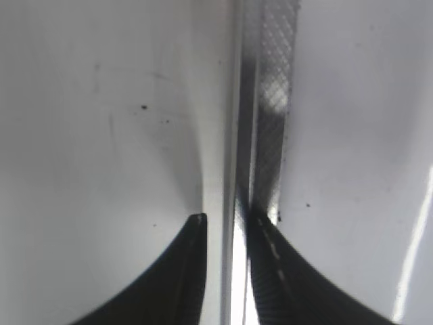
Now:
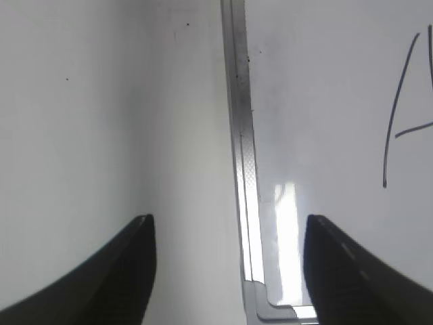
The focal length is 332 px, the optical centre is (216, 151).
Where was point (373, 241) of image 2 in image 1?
out of view
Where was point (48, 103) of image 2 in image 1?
out of view
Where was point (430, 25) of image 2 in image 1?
out of view
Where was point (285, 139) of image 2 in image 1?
out of view
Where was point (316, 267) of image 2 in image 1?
on the gripper
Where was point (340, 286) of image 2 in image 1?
on the gripper
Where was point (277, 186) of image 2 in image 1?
out of view
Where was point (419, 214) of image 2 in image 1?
out of view
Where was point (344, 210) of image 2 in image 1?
out of view
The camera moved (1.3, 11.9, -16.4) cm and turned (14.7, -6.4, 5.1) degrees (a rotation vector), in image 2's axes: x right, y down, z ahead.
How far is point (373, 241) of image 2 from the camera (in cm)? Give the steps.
Same point in image 1: out of view, so can't triangulate
Estimated depth ≈ 27.8 cm
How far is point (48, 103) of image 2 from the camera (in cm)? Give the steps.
Same point in image 1: out of view, so can't triangulate
Estimated depth ≈ 28.4 cm
